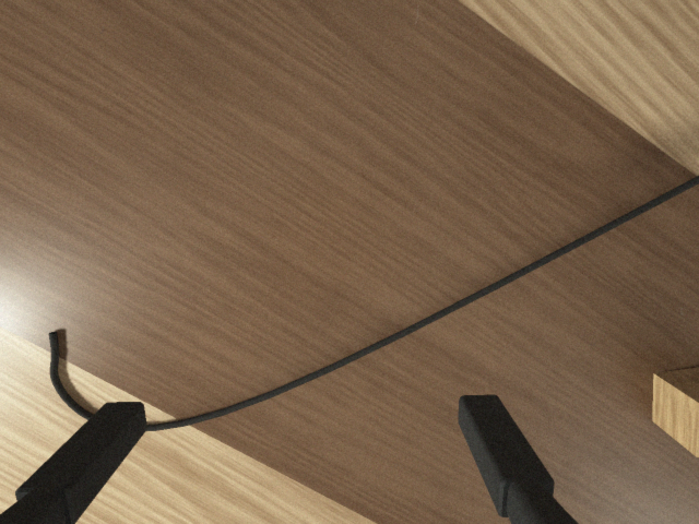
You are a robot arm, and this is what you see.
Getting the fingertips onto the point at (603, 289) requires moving 5.3 inches to the right, 0.1 inches up and 3.8 inches forward.
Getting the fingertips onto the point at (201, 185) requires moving 2.1 inches to the left, 2.1 inches up and 3.8 inches forward.
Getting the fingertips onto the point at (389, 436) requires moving 1.3 inches to the right, 3.0 inches down and 3.8 inches forward.
